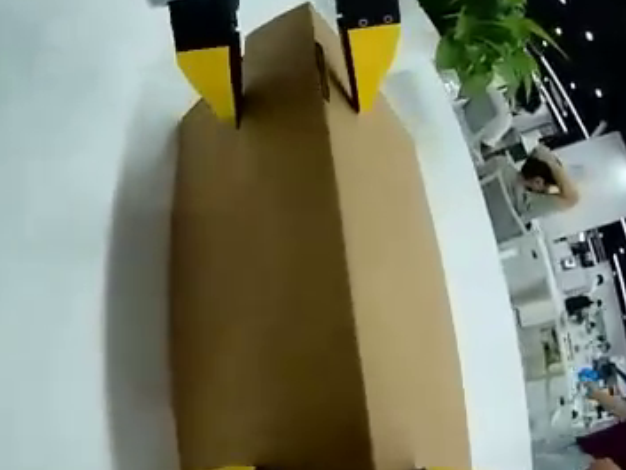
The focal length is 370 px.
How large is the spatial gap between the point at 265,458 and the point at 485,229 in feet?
2.750

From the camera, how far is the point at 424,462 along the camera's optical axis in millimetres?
105

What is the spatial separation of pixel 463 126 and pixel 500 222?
0.746m

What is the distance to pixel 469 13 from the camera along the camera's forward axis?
0.466 meters

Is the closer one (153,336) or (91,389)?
(91,389)

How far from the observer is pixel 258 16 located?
0.357 meters

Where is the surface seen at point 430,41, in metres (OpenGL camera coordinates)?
(0.192, 0.339, -0.557)

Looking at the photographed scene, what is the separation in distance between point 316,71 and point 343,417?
0.424ft

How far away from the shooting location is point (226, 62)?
0.136 m

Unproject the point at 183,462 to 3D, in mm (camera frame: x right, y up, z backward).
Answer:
(-58, -95, -132)

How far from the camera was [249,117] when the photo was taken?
16.4 cm

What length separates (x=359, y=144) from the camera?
0.486 ft

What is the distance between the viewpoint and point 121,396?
0.139 m

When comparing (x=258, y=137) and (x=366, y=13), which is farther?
(x=258, y=137)

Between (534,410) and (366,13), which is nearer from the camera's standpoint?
(366,13)

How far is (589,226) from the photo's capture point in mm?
4226

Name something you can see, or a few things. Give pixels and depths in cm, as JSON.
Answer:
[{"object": "potted plant", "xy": [488, 4], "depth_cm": 44.2}]

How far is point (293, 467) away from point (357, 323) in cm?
4.7
